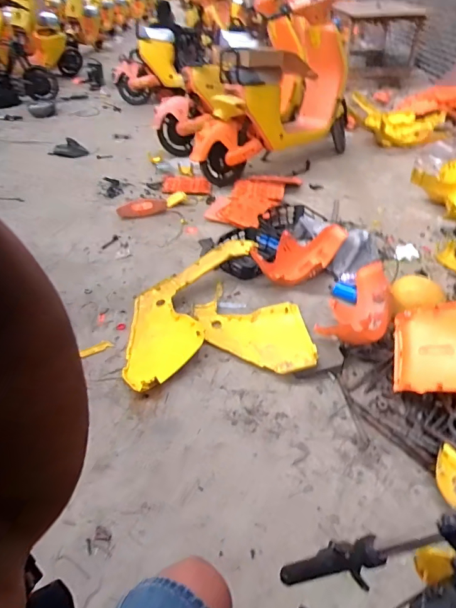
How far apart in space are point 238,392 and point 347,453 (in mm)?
390

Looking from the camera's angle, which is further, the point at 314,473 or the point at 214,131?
the point at 214,131

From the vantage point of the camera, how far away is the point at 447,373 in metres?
1.285

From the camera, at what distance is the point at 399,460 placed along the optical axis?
1192mm

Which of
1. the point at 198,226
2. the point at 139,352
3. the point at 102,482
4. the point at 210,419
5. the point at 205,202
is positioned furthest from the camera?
the point at 205,202

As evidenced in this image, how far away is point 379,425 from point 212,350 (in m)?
0.610

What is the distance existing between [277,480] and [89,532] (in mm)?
508

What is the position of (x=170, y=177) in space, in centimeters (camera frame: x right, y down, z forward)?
(-38.2, -84.1, 275.5)

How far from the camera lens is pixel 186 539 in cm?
103.7

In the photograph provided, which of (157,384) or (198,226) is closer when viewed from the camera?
(157,384)

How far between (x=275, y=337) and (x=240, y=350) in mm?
138

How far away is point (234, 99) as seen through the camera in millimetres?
2511

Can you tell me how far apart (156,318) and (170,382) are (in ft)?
0.940

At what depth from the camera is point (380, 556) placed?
1.968ft

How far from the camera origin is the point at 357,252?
1.881 meters

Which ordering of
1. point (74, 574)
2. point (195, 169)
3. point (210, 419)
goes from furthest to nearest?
point (195, 169)
point (210, 419)
point (74, 574)

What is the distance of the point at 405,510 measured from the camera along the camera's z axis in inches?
41.74

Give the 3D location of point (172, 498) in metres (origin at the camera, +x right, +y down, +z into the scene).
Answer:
(-0.149, 0.520, 1.110)

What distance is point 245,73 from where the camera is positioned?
2.483 meters

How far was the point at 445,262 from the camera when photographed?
2.035m

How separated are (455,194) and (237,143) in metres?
1.306

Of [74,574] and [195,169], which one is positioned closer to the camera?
[74,574]

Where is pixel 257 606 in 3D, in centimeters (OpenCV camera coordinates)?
(6.9, 69.5, 95.3)
